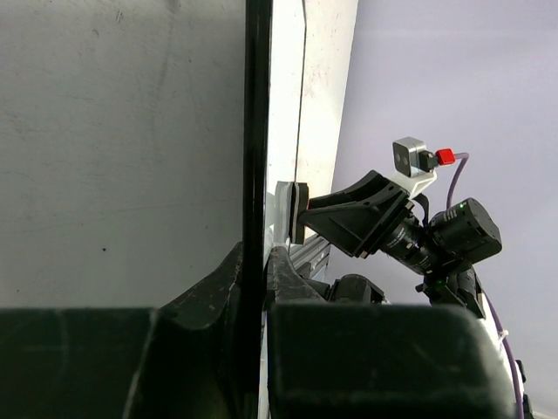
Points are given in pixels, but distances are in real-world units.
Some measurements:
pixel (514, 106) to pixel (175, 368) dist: 0.870 meters.
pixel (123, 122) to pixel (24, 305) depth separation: 0.036 meters.
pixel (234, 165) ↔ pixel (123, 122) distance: 0.146 meters.
